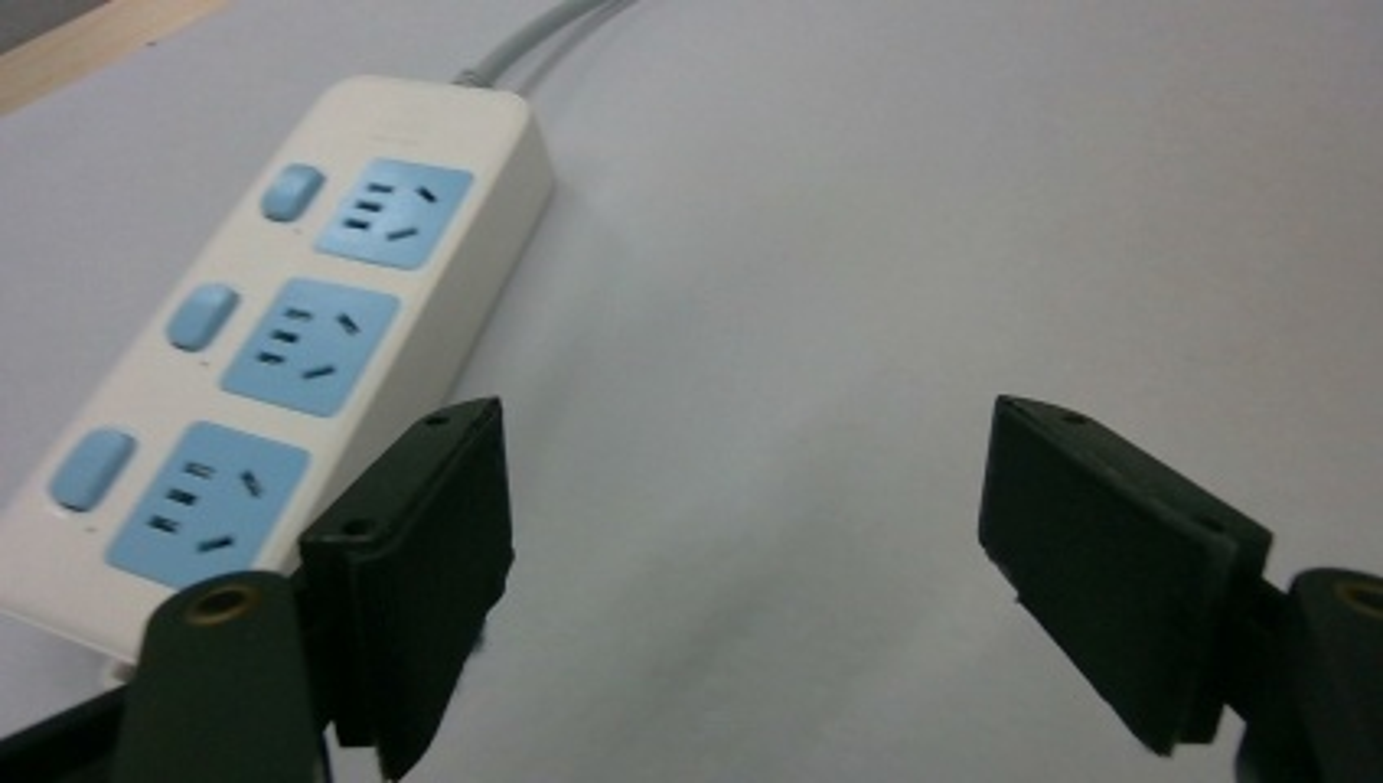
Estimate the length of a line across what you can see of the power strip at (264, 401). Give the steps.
True size: about 16.4 cm
Edge pixels: (80, 642), (501, 93)
Apparent size = sqrt((501 - 80)^2 + (642 - 93)^2) = 692 px
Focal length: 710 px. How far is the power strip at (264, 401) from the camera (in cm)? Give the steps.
Depth = focal length * true size / apparent size = 710 * 16.4 / 692 = 16.8 cm
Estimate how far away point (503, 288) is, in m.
0.21
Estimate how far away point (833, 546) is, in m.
0.16
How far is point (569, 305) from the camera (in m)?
0.20
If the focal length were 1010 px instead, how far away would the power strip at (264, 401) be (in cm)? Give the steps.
Depth = focal length * true size / apparent size = 1010 * 16.4 / 692 = 23.9 cm
